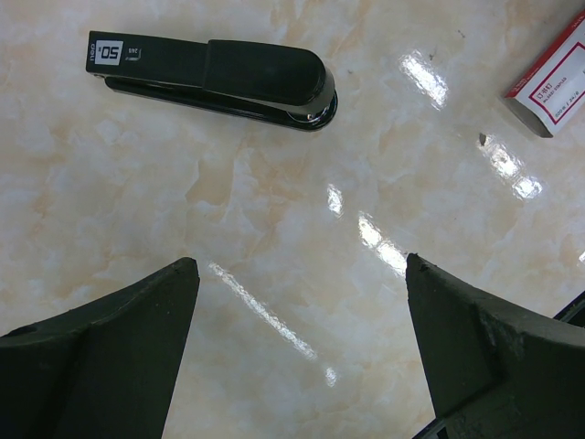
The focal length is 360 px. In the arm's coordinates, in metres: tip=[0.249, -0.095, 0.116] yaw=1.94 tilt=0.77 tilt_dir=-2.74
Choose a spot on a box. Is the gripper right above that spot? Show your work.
Box: at (545, 98)
Spot straight below the gripper: (306, 233)
Gap right in the picture ≈ 0.149 m
Gap up in the picture ≈ 0.086 m
Picture right, in the arm's axes = (cos(yaw), sin(yaw)) = (cos(1.94), sin(1.94)) = (-0.361, 0.933)
Picture up, in the arm's axes = (-sin(yaw), cos(yaw)) = (-0.933, -0.361)
Move = gap right · picture right + gap up · picture up = 0.149 · (-0.361, 0.933) + 0.086 · (-0.933, -0.361) = (-0.134, 0.108) m
Target = tip + move = (0.249, -0.095) + (-0.134, 0.108) = (0.115, 0.013) m
Distance to move = √((-0.134)² + 0.108²) = 0.172 m
Lined up (within 0.02 m)? 0.172 ≥ 0.02, so no
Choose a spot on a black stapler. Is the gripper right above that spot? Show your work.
Black stapler: at (267, 82)
Spot straight below the gripper: (306, 233)
Gap right in the picture ≈ -0.017 m
Gap up in the picture ≈ 0.083 m
Picture right, in the arm's axes = (cos(yaw), sin(yaw)) = (cos(1.94), sin(1.94)) = (-0.361, 0.933)
Picture up, in the arm's axes = (-sin(yaw), cos(yaw)) = (-0.933, -0.361)
Move = gap right · picture right + gap up · picture up = -0.017 · (-0.361, 0.933) + 0.083 · (-0.933, -0.361) = (-0.071, -0.046) m
Target = tip + move = (0.249, -0.095) + (-0.071, -0.046) = (0.178, -0.141) m
Distance to move = √((-0.071)² + (-0.046)²) = 0.085 m
Lined up (within 0.02 m)? 0.085 ≥ 0.02, so no
